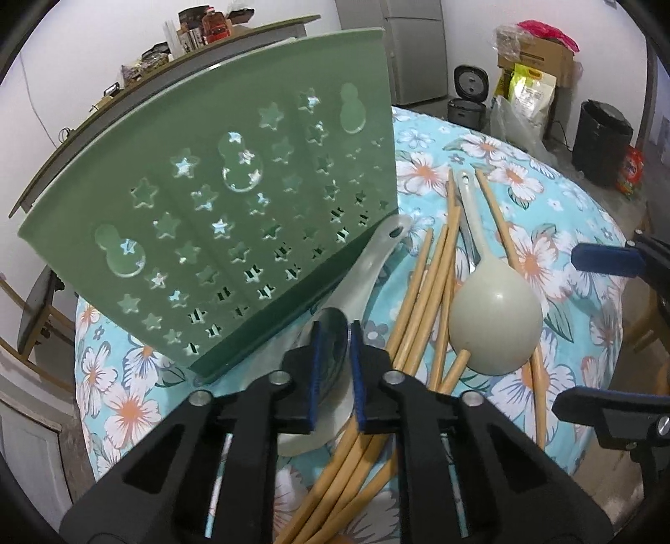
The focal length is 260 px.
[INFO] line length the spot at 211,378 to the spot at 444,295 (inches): 6.0
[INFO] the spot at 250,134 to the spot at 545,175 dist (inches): 11.4
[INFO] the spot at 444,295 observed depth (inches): 5.7
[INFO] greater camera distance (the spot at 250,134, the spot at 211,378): spot at 211,378
